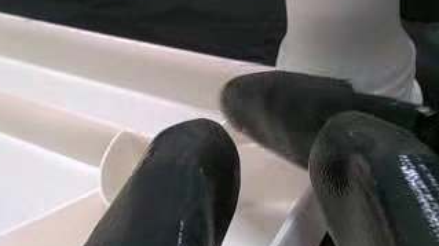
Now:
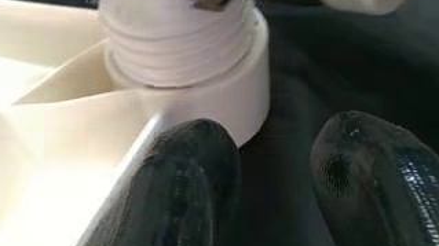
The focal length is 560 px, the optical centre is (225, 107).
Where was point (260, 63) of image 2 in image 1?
hidden
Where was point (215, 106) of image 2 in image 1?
hidden
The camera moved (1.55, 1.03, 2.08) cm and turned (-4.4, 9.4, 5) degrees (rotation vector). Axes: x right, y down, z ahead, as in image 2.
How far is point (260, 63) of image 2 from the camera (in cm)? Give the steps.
Match in image 1: hidden, so can't triangulate
Depth by eye ≈ 19.4 cm
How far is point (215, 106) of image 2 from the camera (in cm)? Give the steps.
Match in image 1: hidden, so can't triangulate
Depth by eye ≈ 18.7 cm
